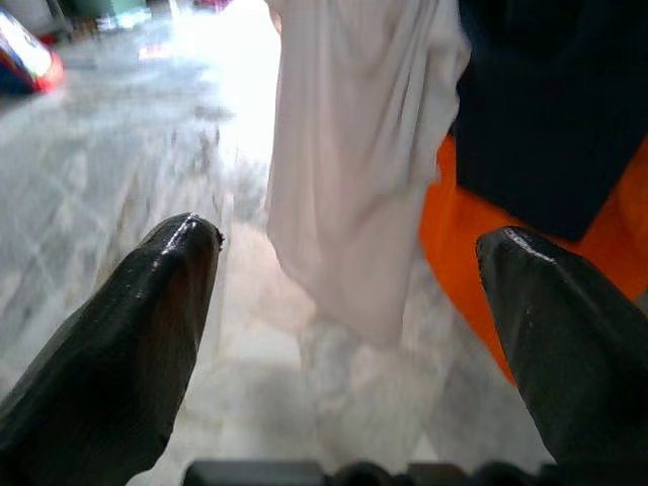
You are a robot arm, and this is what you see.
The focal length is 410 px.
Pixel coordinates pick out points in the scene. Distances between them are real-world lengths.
What's the distance between the spot at (x=447, y=331) and the spot at (x=216, y=162)? -> I get 82.8 centimeters.
What's nearer the camera in this picture, the spot at (x=223, y=197) or the spot at (x=221, y=406)? -> It looks like the spot at (x=221, y=406) is nearer.
Checking: how far is the spot at (x=439, y=365) from my camera right now? -> Maybe 83.6 centimeters.
Let me know the depth of the spot at (x=148, y=451). -> I'd say 6.9 centimeters.
Give me the range from the camera to the spot at (x=245, y=195). -> The spot at (x=245, y=195) sits about 115.7 centimeters away.
Depth estimate for the spot at (x=216, y=162), please. -> I'd estimate 126.0 centimeters.
Give me the depth of the spot at (x=447, y=331). -> Somewhere near 88.5 centimeters.
